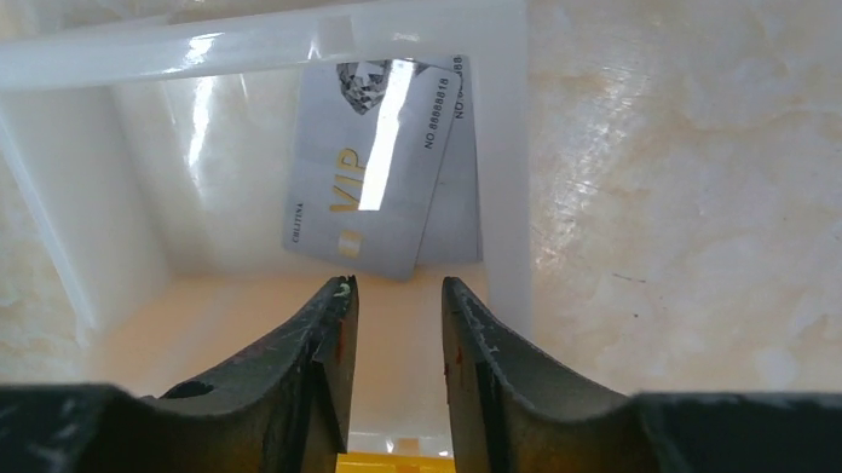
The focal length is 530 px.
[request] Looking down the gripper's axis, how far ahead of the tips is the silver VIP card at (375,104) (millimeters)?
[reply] 66 mm.
